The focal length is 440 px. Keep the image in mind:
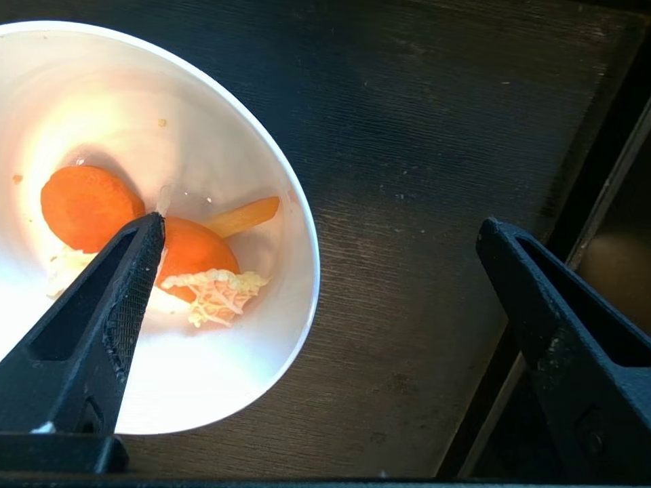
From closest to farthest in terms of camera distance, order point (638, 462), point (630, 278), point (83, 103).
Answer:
point (638, 462)
point (83, 103)
point (630, 278)

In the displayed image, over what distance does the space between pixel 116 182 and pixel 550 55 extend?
0.135 meters

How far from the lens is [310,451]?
0.194m

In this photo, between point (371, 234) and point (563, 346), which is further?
point (371, 234)

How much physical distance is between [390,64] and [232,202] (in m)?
0.064

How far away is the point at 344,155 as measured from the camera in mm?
141

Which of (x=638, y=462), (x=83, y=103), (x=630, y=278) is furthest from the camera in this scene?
(x=630, y=278)

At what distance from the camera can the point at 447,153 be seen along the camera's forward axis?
0.463 feet

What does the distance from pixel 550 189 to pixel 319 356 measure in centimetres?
10.1

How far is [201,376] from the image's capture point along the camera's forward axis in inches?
5.47

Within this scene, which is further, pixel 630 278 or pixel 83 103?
pixel 630 278

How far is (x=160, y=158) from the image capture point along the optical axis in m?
0.135

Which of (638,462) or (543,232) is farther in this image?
(543,232)

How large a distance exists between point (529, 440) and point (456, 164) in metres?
0.130

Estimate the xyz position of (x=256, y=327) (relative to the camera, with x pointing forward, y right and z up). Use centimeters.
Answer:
(13.9, -2.2, -2.7)

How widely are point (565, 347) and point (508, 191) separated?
74 millimetres

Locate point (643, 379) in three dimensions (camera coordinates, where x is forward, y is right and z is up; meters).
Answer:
(0.073, 0.051, -0.022)

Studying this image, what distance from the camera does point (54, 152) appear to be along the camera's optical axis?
0.131 m

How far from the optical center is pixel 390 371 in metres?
0.176

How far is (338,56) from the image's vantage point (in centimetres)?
12.8

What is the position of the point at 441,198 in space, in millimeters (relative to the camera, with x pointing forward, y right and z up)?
(147, 38, 15)

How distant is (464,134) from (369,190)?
0.034 meters

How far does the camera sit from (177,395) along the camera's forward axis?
0.136 m
